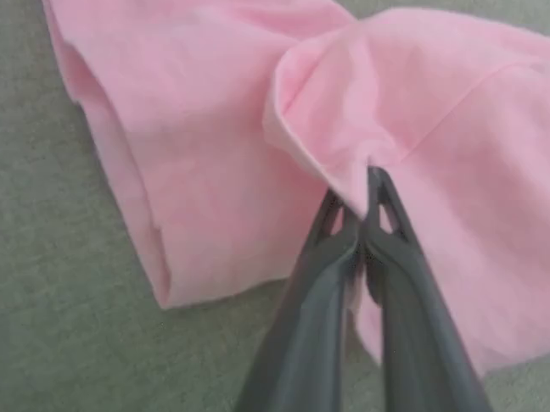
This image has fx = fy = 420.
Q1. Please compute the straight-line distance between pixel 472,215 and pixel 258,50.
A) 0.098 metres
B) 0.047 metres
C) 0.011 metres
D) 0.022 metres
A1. A

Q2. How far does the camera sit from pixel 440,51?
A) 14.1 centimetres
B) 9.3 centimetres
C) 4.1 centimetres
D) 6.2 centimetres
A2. A

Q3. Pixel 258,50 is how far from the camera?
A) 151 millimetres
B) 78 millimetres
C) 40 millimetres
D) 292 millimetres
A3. A

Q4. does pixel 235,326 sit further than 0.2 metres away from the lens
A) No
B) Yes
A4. A

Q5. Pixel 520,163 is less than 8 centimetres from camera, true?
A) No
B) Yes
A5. A

